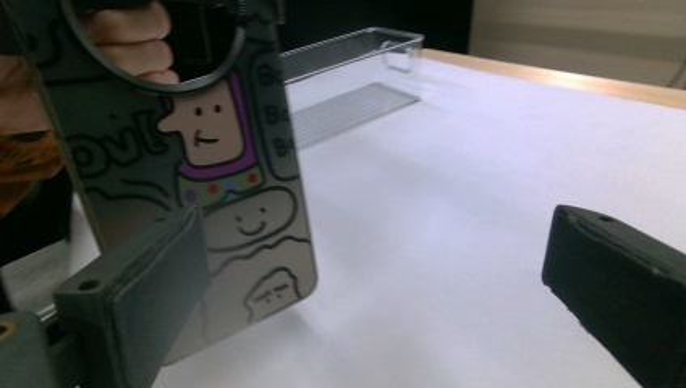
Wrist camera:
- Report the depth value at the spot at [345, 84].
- Measured from the camera, the spot at [345, 84] is 356mm away.
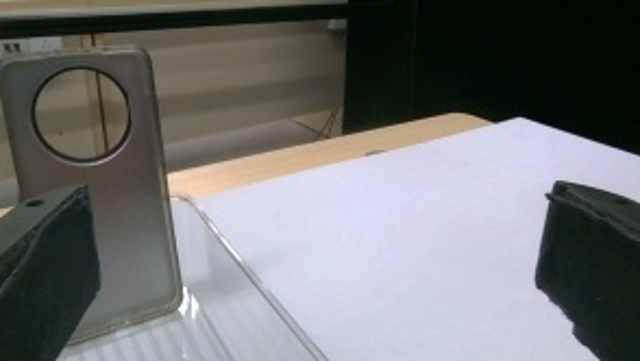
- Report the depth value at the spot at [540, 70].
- Measured from the camera, the spot at [540, 70] is 1393mm away.
